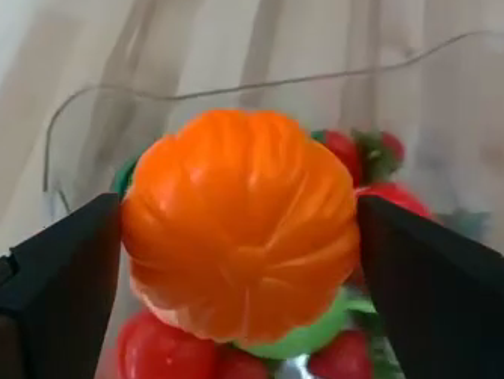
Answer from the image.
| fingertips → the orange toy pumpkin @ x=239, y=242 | 1.2 cm |
